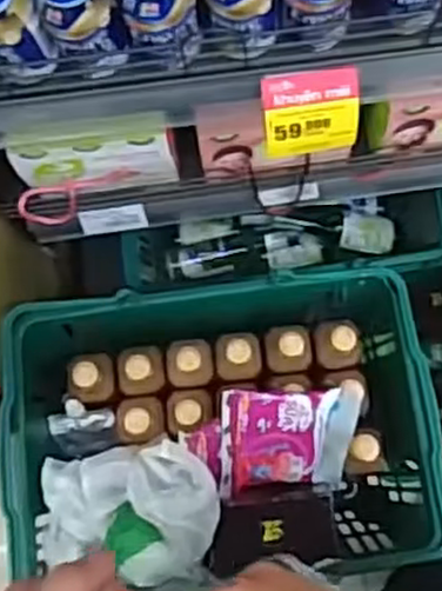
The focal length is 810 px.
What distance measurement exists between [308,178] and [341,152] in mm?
52

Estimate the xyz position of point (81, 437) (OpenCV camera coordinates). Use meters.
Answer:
(-0.167, 0.166, 1.014)

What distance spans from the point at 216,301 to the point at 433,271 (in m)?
0.502

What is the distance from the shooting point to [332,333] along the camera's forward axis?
97.3 centimetres

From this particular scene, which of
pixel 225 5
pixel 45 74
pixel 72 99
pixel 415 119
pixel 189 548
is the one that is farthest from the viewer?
pixel 189 548

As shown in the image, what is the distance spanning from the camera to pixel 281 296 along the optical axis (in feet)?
3.223

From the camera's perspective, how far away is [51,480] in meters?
0.935

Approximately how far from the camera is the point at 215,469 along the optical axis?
941mm

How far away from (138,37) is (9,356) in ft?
1.398

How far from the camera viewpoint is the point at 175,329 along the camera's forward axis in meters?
0.984

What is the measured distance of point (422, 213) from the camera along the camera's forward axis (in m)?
1.160

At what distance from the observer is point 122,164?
2.855 ft

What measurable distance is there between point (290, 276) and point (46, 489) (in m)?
0.361

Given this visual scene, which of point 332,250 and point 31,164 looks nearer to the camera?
point 31,164

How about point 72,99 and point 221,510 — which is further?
point 221,510

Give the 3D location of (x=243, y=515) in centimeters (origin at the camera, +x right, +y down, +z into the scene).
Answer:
(2.6, 24.1, 95.4)

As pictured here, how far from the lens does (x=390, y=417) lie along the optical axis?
3.593 feet

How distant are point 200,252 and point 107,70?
0.657 metres

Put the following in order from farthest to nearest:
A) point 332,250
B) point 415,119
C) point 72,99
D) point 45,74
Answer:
point 332,250
point 415,119
point 72,99
point 45,74

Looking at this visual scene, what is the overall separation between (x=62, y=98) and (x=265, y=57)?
19.5cm

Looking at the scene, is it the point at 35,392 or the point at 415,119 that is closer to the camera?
the point at 415,119

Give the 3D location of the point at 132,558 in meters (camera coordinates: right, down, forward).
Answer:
(-0.093, 0.271, 0.901)

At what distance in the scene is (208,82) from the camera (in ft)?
2.218
